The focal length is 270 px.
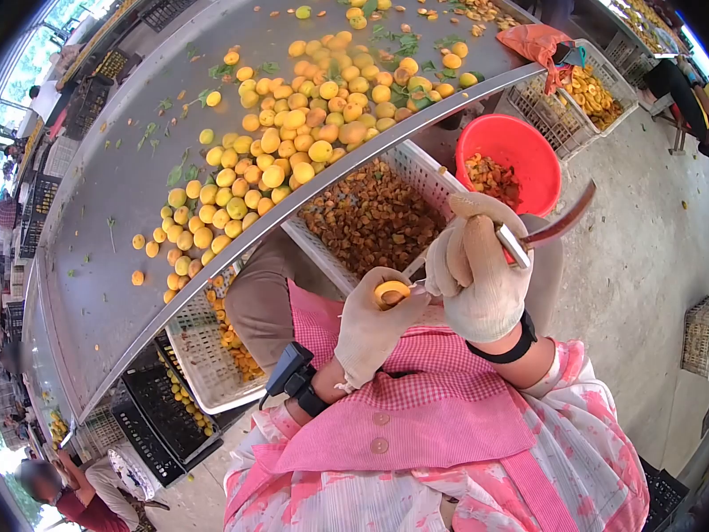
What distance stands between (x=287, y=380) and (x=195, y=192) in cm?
44.4

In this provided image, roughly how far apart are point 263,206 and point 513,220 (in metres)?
0.414

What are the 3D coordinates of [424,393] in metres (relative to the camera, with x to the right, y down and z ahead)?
(0.073, 0.130, 0.253)

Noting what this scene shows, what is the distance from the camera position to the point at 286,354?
11.92 inches

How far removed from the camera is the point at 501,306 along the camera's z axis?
16.6 cm

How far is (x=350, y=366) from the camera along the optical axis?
0.873 ft

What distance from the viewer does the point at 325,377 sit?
0.279 meters

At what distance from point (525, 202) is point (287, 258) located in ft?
2.438

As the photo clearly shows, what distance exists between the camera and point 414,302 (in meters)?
0.276

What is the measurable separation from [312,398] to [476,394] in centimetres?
17.9

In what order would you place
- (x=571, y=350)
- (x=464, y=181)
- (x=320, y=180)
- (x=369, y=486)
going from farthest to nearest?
(x=464, y=181), (x=320, y=180), (x=571, y=350), (x=369, y=486)

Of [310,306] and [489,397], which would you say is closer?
[489,397]

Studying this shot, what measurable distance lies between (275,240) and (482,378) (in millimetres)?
607

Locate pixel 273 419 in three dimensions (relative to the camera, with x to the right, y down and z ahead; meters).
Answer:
(-0.099, 0.184, 0.283)

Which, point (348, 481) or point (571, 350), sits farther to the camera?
point (571, 350)

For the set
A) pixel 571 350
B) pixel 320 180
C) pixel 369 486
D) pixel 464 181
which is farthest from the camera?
pixel 464 181

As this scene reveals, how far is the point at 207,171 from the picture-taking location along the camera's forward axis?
0.525 metres

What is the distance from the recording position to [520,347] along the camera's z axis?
0.212 m

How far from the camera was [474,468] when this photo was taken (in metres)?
0.160

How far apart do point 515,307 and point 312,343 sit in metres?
0.388

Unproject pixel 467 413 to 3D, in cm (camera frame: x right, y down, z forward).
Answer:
(11.1, 14.2, 22.1)

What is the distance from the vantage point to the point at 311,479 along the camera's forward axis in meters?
0.202

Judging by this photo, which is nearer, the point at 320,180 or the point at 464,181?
the point at 320,180
